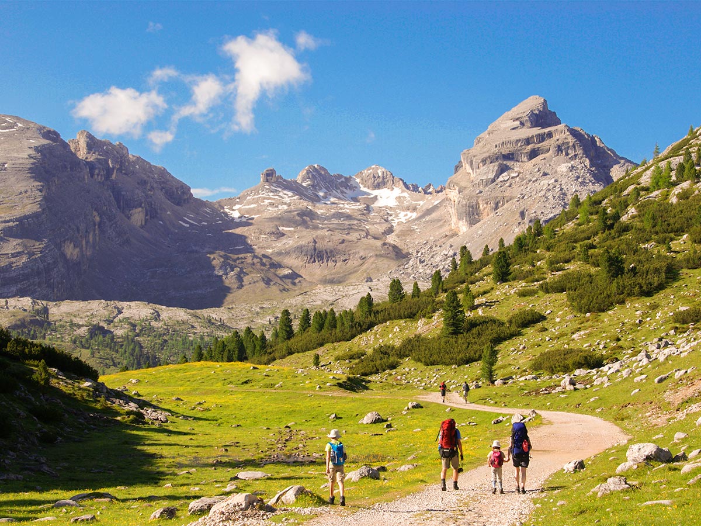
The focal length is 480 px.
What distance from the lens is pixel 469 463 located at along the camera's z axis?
26641 millimetres

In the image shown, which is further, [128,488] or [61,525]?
[128,488]

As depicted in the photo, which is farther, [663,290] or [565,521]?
[663,290]

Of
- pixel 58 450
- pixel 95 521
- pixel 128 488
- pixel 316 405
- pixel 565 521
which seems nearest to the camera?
pixel 565 521

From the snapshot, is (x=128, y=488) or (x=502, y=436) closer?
(x=128, y=488)

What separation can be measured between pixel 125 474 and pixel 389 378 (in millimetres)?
56537

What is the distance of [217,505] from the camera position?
55.4 feet

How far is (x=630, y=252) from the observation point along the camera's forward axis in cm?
7925

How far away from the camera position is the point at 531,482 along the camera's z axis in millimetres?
21094

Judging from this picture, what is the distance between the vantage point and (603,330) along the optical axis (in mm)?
58875

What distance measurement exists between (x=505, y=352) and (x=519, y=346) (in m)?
2.27

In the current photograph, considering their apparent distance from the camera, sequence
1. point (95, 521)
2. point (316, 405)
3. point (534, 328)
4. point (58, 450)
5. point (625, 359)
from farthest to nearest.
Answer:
point (534, 328), point (316, 405), point (625, 359), point (58, 450), point (95, 521)

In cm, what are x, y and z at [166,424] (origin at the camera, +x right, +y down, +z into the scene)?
(-1749, 1533, 4575)

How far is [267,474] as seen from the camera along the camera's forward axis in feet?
86.1

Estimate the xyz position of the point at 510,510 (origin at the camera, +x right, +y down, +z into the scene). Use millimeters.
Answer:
(5557, 8574, 16703)

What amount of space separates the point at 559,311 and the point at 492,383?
21.3 m

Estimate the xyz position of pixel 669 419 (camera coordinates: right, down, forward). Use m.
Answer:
(17.59, 8.61, 26.56)

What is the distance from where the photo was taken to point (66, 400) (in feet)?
138

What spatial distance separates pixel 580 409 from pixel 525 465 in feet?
75.6

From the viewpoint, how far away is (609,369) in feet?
148

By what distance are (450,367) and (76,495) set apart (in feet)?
194

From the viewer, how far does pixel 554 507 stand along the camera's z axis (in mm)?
16141

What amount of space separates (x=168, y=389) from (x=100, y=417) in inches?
1433
